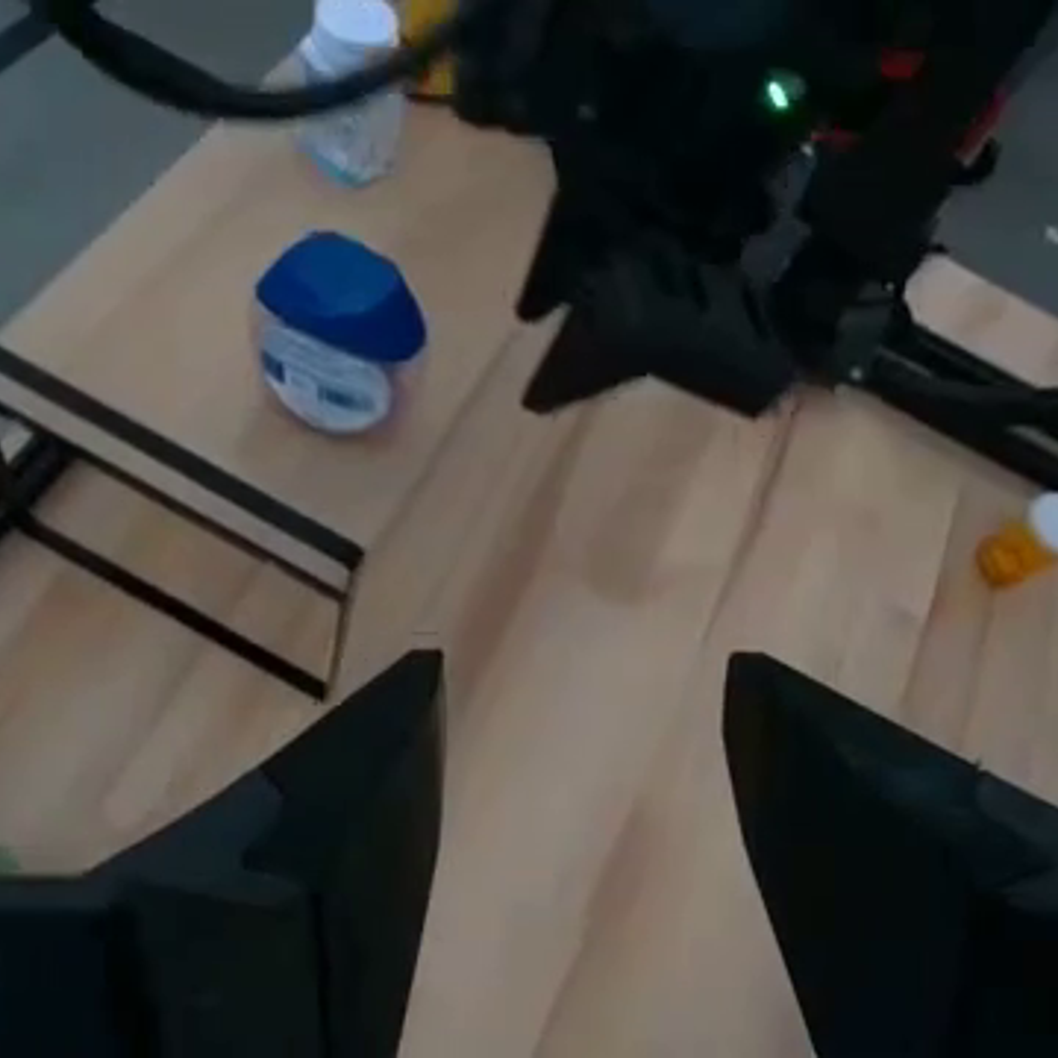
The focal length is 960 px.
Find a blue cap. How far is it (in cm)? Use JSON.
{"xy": [333, 289], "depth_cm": 37.2}
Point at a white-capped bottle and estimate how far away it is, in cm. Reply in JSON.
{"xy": [351, 136], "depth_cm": 47.9}
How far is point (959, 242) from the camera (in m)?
2.207
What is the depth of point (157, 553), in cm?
54.9
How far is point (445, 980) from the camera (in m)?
0.487
